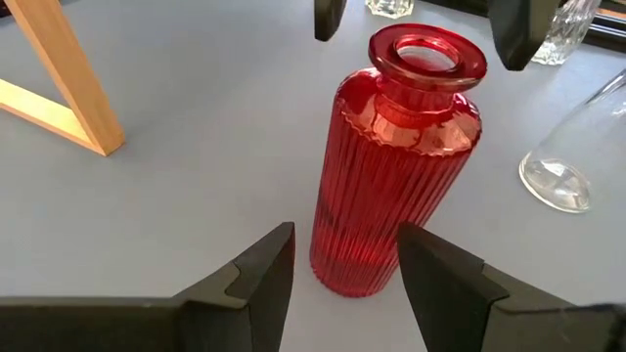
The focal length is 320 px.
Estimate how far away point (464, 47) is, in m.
0.10
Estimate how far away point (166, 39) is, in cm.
33.7
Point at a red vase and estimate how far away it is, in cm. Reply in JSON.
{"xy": [405, 130], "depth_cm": 9.8}
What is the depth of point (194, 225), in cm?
19.6
